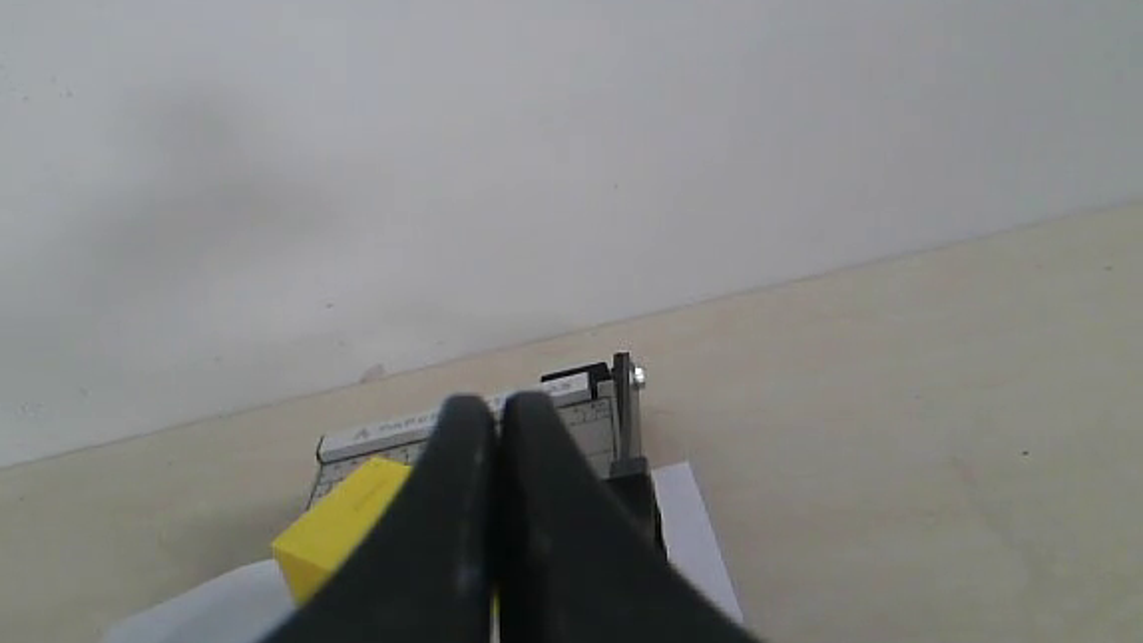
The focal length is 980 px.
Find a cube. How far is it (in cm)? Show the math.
Location: (335, 532)
Edge pixels: (285, 575), (398, 462)
Size in pixels = √((398 - 285)² + (575 - 462)²) = 160 px
Real size ≈ 6.4 cm
Distance = focal length × real size / size in pixels = 980 × 6.4 / 160 = 39.2 cm
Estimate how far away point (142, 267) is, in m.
0.712
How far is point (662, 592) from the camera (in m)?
0.075
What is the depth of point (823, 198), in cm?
65.3
